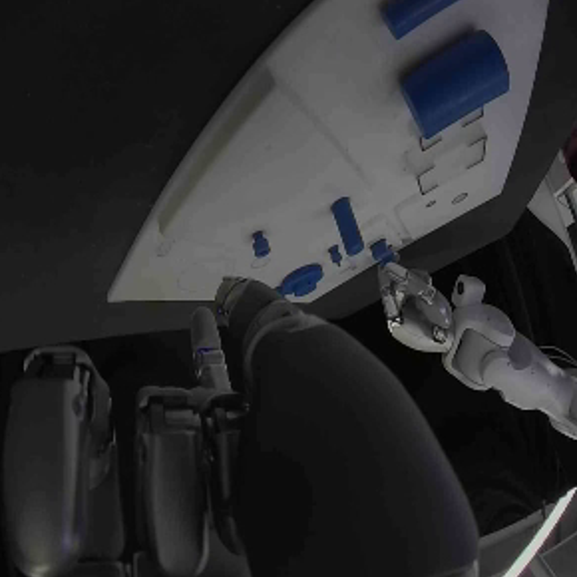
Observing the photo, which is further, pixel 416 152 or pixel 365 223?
pixel 365 223

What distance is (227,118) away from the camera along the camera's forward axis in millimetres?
134

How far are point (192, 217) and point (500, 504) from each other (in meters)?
1.388

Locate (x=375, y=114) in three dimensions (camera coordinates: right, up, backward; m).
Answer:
(0.058, 0.096, -0.168)

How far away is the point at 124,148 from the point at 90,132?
0.070 ft

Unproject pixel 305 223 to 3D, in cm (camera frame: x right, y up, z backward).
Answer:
(1.5, 4.6, -23.6)

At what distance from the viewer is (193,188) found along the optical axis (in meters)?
0.149

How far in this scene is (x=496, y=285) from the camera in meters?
1.125

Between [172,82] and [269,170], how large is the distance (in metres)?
0.071

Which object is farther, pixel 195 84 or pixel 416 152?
pixel 416 152

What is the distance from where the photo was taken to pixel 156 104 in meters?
0.118

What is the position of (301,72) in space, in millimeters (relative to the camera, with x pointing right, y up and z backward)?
(8, 92, -128)

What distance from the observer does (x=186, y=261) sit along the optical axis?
0.237 meters

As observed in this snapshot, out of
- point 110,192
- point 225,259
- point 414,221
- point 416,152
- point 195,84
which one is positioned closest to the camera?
point 195,84

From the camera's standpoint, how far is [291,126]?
141 millimetres

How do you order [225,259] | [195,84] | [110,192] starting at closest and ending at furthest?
[195,84] < [110,192] < [225,259]

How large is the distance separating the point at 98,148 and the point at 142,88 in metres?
0.037

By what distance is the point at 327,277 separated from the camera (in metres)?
0.438

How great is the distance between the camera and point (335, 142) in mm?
171

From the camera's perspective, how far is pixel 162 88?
0.114 m

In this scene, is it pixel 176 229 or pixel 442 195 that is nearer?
pixel 176 229

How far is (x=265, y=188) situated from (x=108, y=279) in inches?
6.20

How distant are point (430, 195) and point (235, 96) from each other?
0.244 meters
